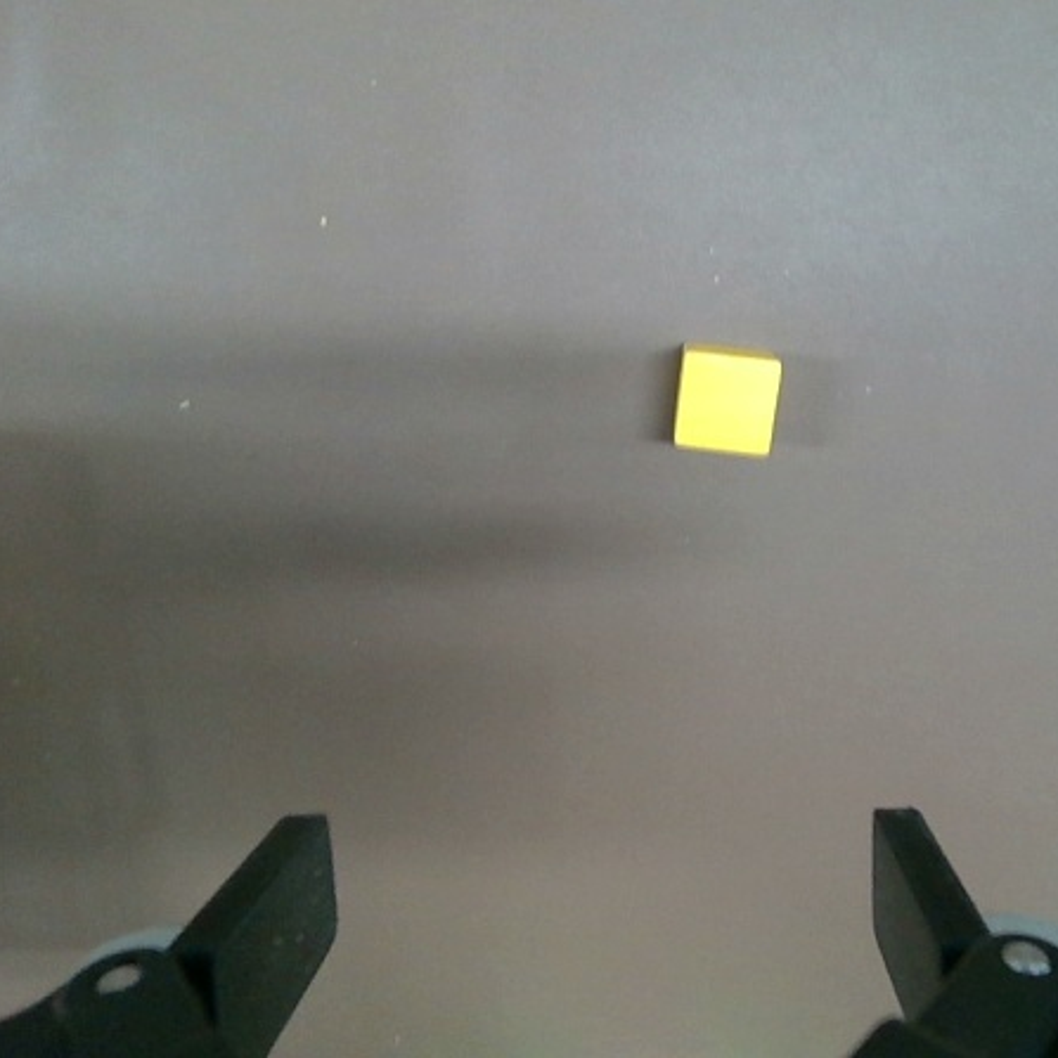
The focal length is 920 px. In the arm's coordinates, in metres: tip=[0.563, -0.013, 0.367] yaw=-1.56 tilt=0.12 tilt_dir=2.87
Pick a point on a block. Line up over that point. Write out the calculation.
Block: pixel (727, 403)
Where the gripper would land: (660, 448)
Offset right in the image ≈ 0.036 m
Offset up in the image ≈ 0.032 m
Image right, in the arm's axes = (cos(yaw), sin(yaw)) = (cos(-1.56), sin(-1.56)) = (0.011, -1.000)
Image up, in the arm's axes = (-sin(yaw), cos(yaw)) = (1.000, 0.011)
Move = offset right × image right + offset up × image up = 0.036 × (0.011, -1.000) + 0.032 × (1.000, 0.011) = (0.032, -0.036) m
Goal = tip + move = (0.563, -0.013) + (0.032, -0.036) = (0.595, -0.049) m
Length of the move = √(0.032² + (-0.036)²) = 0.048 m
Lined up before moving (within 0.02 m)? 0.048 ≥ 0.02, so no
